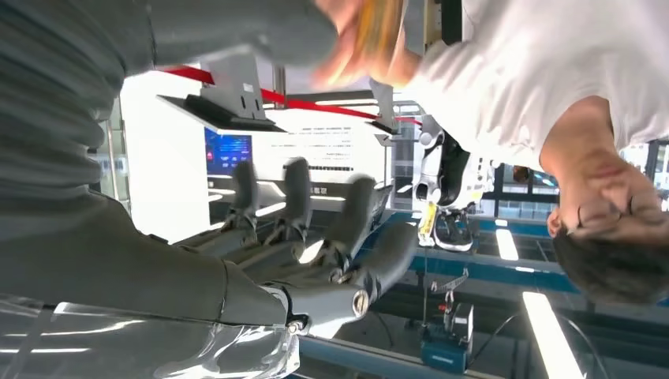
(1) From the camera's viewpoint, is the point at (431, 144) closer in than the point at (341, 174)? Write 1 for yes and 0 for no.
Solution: 1
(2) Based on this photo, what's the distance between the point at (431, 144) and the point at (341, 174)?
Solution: 4.27 meters
